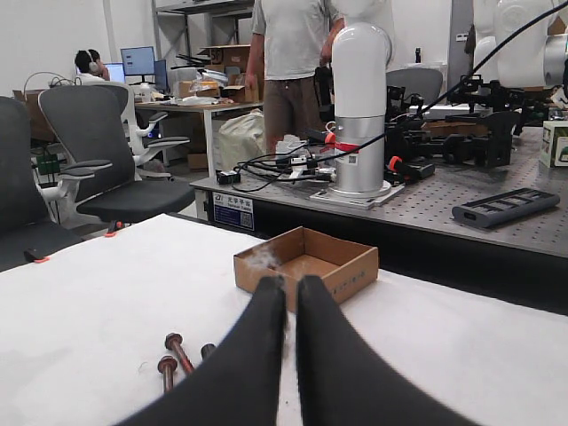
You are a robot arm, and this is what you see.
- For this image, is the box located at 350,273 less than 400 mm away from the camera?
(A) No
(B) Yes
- (A) No
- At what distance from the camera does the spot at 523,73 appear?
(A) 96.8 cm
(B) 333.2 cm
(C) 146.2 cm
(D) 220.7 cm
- (A) 96.8 cm
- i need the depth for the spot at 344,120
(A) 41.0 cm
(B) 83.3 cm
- (B) 83.3 cm
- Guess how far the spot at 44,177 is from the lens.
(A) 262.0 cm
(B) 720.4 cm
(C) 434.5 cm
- (A) 262.0 cm
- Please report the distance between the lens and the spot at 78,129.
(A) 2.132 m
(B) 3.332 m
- (A) 2.132 m
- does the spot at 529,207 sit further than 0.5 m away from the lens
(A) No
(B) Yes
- (B) Yes
